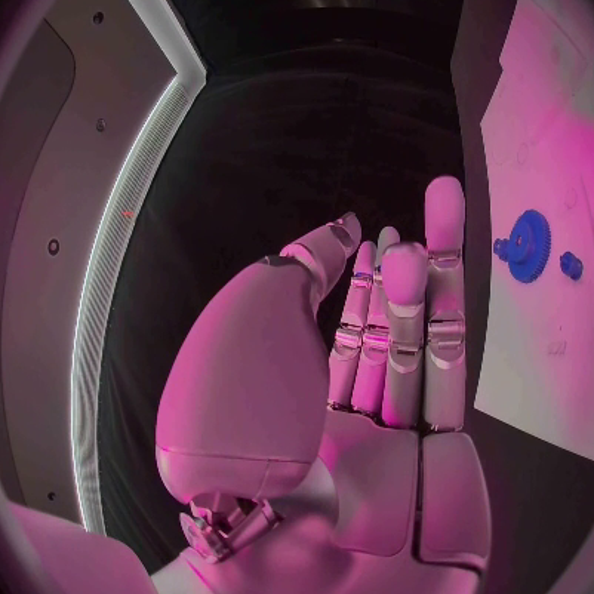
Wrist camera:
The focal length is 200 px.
how far away is point [162, 311] from the camera in this shot
In millimetres, please.
Answer:
Approx. 805 mm.
how far away is point [181, 193] from the camera in this shot
In millimetres, please.
Answer:
Approx. 907 mm.
how far away is point [179, 325] from the camera in this shot
In millimetres, please.
Answer:
Approx. 745 mm.
how far away is point [236, 162] from the camera in this shot
In millimetres, please.
Answer:
Approx. 790 mm.
